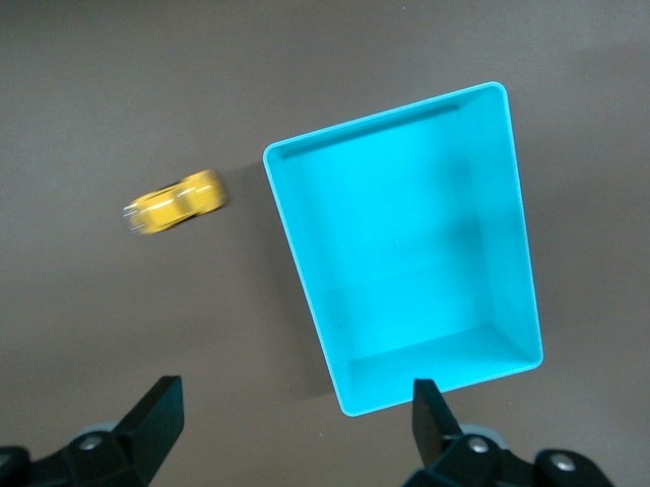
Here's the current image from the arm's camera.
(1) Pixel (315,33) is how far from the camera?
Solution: 43.0 cm.
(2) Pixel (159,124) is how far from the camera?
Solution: 44.7 cm.
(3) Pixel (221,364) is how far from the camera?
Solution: 51.9 cm.
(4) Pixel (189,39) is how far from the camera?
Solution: 42.7 cm.
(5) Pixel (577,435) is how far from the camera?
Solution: 55.9 cm.
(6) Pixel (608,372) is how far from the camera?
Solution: 53.7 cm.
